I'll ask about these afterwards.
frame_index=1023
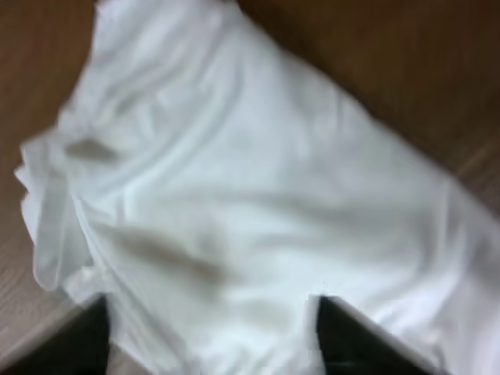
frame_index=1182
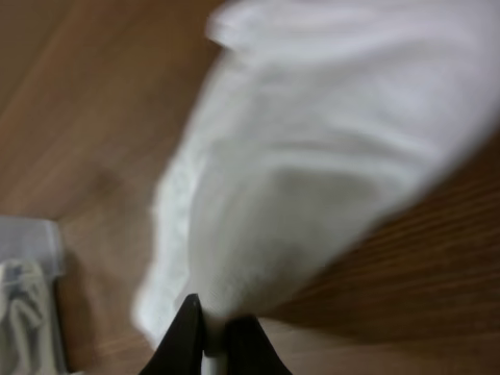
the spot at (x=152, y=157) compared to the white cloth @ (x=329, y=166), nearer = The white cloth @ (x=329, y=166).
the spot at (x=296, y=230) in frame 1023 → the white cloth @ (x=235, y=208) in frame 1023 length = 0.030 m.
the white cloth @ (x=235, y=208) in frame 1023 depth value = 0.159 m.
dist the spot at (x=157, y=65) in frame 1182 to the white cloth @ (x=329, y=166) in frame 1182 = 0.188 m.
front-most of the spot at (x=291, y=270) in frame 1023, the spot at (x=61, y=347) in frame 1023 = The spot at (x=61, y=347) in frame 1023.
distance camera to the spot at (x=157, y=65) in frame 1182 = 0.291 m.
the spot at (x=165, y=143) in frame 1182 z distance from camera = 0.278 m.
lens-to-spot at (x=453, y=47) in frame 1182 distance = 0.164 m.
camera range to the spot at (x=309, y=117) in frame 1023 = 0.159 m.
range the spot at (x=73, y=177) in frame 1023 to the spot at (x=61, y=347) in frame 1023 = 0.122 m.
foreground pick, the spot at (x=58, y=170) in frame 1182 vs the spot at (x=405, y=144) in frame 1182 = The spot at (x=405, y=144) in frame 1182.
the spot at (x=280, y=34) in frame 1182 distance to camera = 0.217 m.
